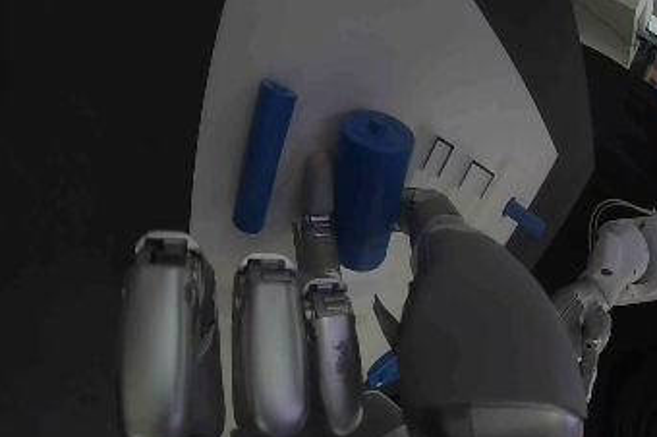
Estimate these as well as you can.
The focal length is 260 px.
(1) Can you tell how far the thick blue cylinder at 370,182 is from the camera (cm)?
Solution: Looks like 10.4 centimetres.
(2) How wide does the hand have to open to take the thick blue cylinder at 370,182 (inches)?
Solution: The thick blue cylinder at 370,182: about 1.2 inches.
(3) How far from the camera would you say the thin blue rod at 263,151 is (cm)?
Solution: The depth is 8.8 centimetres.
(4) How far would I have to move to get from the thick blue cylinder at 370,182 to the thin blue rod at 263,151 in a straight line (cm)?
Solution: Somewhere around 4.3 centimetres.
